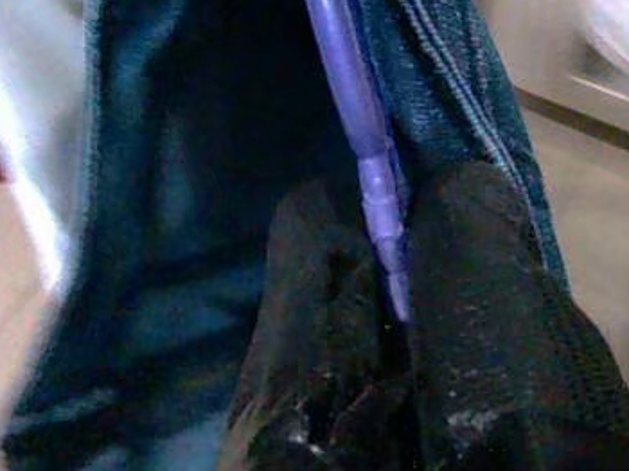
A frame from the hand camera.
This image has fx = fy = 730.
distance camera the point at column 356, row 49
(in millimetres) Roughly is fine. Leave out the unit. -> 84
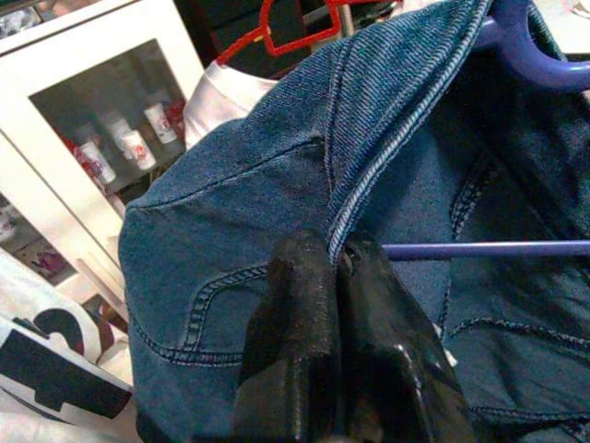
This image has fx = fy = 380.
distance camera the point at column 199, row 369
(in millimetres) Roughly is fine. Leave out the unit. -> 155
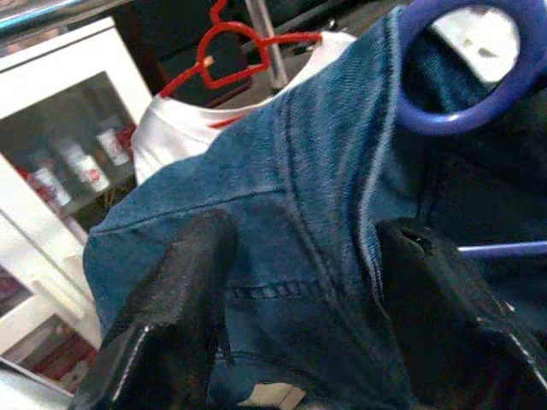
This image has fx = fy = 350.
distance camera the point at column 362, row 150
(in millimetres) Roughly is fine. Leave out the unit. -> 84
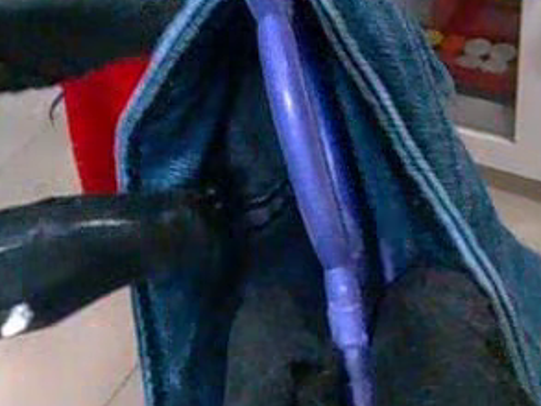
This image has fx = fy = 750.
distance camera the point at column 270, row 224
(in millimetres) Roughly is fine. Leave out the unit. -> 133
